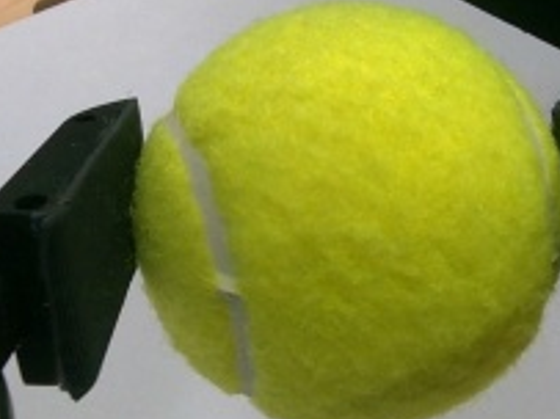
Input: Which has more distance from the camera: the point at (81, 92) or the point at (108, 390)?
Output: the point at (81, 92)
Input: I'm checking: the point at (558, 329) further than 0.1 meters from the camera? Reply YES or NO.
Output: YES
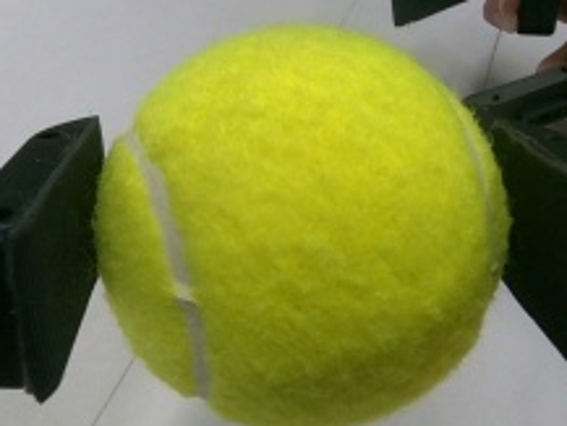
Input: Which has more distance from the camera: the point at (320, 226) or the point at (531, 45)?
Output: the point at (531, 45)
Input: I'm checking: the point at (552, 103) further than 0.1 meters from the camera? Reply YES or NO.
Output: YES
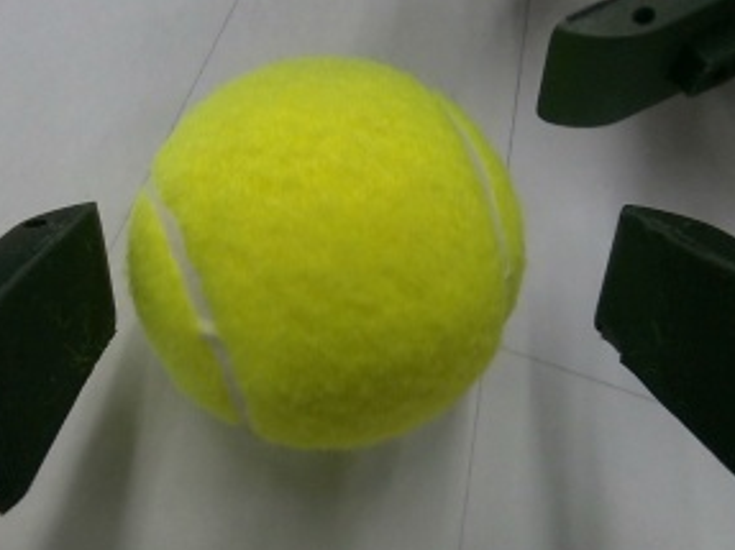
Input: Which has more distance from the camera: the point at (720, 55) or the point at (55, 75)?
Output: the point at (55, 75)
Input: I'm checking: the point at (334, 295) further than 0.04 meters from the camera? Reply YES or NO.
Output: YES
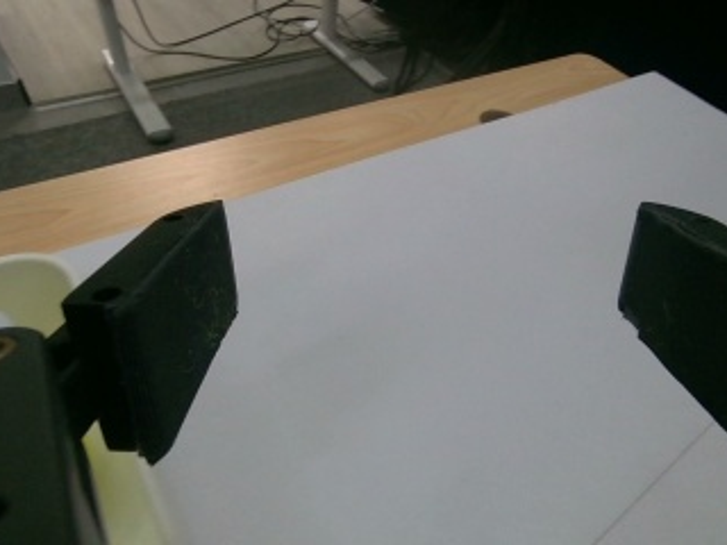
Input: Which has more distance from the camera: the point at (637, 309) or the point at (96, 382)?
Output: the point at (637, 309)
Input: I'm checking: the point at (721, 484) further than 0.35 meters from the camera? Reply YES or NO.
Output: NO
